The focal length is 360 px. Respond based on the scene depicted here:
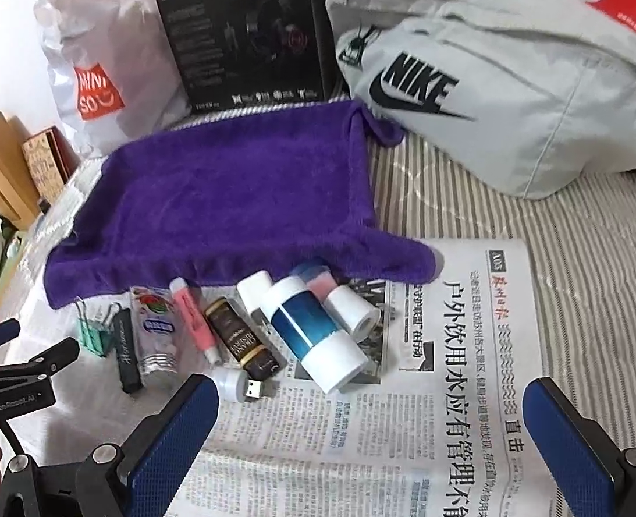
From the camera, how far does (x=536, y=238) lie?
27.2 cm

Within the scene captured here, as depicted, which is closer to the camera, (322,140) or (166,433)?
(166,433)

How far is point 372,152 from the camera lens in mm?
378

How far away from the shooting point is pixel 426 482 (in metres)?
0.17

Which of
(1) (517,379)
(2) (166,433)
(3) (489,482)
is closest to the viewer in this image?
(2) (166,433)

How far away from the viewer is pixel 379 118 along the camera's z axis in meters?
0.40

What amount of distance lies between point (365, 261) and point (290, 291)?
0.07m

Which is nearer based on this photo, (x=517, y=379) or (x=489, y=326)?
(x=517, y=379)

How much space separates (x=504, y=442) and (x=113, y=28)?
587 millimetres

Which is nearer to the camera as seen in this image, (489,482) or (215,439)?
(489,482)

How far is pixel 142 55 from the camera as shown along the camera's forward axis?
0.40 meters

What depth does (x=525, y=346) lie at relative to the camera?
215 mm

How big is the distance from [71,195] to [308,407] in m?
0.50

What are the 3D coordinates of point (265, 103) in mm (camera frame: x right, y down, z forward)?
(-81, -222, 481)

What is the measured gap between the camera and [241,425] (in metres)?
0.22

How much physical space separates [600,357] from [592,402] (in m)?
0.04

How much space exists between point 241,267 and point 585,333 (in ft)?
0.91

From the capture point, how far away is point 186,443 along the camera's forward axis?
0.281ft

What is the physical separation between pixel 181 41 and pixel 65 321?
1.249ft

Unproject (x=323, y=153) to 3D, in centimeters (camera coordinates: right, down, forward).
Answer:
(0.4, -11.5, 38.0)

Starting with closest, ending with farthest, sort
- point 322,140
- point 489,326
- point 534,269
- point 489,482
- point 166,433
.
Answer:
point 166,433 < point 489,482 < point 489,326 < point 534,269 < point 322,140

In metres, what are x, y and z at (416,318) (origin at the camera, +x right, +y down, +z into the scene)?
(0.071, 0.043, 0.249)

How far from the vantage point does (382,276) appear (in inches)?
10.67
